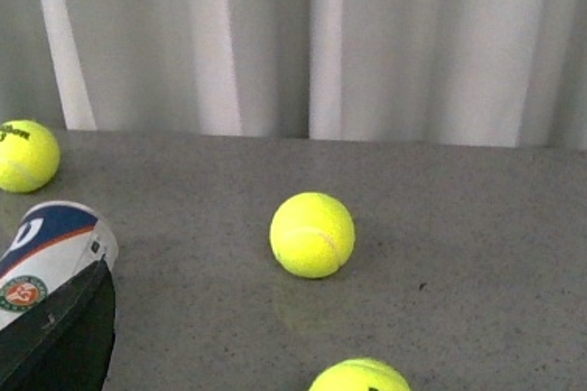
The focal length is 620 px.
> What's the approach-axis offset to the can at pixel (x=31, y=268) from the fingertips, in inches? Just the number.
9.2
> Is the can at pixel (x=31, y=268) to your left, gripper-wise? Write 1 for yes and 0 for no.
1
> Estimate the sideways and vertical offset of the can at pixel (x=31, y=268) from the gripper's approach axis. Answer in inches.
left 7.6 and down 8.1
